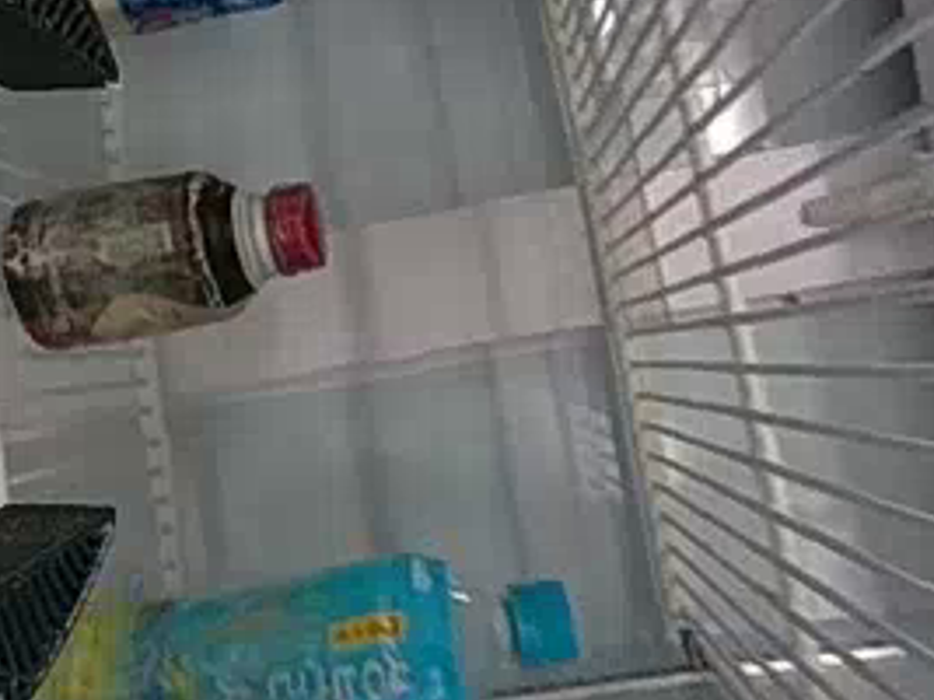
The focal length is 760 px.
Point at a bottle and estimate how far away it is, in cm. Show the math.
Location: (138, 260)
Edges: (9, 281), (319, 229)
Size in the image = √((319 - 9)² + (281 - 229)²) = 314 px
True size ≈ 12.6 cm
Depth = focal length · true size / size in the image = 760 · 12.6 / 314 = 30.5 cm
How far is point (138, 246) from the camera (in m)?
0.301
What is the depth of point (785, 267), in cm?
43.1
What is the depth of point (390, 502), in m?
0.461
